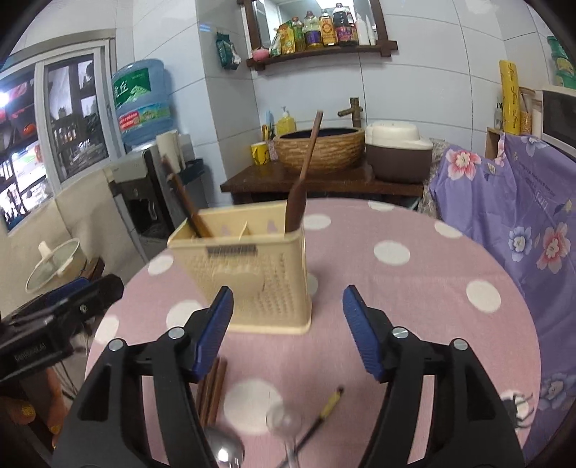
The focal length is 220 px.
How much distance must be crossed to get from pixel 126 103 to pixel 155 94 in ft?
0.448

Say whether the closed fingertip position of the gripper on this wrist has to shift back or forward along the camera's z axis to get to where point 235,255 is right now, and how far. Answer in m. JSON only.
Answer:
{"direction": "forward", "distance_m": 0.077}

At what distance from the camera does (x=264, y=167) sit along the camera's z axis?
3.385 ft

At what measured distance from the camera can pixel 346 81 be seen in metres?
0.888

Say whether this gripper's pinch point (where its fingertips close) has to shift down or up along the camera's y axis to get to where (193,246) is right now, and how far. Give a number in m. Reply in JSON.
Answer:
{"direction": "up", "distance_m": 0.022}

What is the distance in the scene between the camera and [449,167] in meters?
0.568

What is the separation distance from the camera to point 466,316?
0.735ft

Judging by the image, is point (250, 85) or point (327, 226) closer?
point (327, 226)

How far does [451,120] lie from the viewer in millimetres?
784

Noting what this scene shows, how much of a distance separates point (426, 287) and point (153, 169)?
3.061 feet

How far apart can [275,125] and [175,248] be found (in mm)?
1108

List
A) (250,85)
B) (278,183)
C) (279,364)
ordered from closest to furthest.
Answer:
(279,364), (278,183), (250,85)

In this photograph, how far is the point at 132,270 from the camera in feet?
3.180

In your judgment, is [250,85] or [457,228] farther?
[250,85]

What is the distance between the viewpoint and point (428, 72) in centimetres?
70.1

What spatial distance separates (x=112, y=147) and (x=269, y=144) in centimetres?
84.8

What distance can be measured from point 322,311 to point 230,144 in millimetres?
895

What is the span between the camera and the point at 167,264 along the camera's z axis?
0.454 metres

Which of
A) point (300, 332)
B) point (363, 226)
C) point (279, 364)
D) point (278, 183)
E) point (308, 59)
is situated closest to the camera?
point (279, 364)

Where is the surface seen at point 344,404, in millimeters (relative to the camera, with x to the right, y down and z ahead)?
(61, 184, 178)

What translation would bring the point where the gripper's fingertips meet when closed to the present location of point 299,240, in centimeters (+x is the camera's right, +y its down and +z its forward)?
(0.9, -2.9, 6.6)

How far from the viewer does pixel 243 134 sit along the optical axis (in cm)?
103.3

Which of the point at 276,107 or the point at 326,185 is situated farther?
the point at 276,107

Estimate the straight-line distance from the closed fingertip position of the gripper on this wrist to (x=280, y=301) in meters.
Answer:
0.120

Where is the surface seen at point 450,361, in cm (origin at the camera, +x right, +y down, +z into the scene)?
(5.3, 4.2, 4.8)

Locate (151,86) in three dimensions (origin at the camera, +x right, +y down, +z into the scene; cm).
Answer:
(-57.1, -60.9, 64.1)

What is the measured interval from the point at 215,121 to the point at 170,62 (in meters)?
0.424
